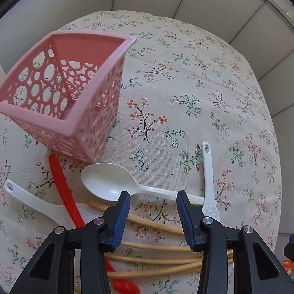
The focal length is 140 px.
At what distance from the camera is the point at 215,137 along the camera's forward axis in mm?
187

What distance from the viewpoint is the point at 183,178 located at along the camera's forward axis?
15.7 cm

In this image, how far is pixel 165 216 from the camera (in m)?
0.14

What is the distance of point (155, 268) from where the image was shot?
115mm

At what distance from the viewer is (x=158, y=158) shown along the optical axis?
6.22 inches

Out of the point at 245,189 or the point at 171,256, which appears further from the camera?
the point at 245,189

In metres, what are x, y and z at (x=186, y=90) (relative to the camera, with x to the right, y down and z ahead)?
(0.062, -0.091, 0.206)

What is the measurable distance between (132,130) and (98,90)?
0.334 feet

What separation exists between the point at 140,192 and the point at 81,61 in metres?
0.14

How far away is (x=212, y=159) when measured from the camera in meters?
0.17

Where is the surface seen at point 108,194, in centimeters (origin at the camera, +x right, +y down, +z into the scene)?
(-3.7, 4.5, 12.5)

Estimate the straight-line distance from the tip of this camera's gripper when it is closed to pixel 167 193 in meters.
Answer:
0.02

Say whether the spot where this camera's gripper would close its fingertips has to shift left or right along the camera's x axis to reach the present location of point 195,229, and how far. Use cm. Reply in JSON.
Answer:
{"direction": "right", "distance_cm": 2.1}

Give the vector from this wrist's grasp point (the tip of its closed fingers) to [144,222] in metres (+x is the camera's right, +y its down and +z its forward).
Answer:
(-0.010, 0.031, 0.001)

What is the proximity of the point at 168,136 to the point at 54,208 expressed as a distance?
157 millimetres

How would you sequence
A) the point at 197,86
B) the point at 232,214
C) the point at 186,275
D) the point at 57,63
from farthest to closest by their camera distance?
the point at 197,86 > the point at 232,214 > the point at 186,275 > the point at 57,63

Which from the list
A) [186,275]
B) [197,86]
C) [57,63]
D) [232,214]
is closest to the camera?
[57,63]

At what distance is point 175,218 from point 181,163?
6.6 centimetres

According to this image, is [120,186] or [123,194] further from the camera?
[120,186]

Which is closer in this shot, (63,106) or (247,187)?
(63,106)

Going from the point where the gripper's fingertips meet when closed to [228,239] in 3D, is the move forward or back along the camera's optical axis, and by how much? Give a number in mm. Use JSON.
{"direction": "back", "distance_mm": 70}

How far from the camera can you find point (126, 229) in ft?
0.41

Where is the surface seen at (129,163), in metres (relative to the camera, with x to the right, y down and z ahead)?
(-0.019, 0.018, 0.149)

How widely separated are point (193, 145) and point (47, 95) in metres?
0.18

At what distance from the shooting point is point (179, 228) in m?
0.14

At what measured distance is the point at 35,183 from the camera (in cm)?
11.7

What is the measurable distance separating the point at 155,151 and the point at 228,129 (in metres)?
0.13
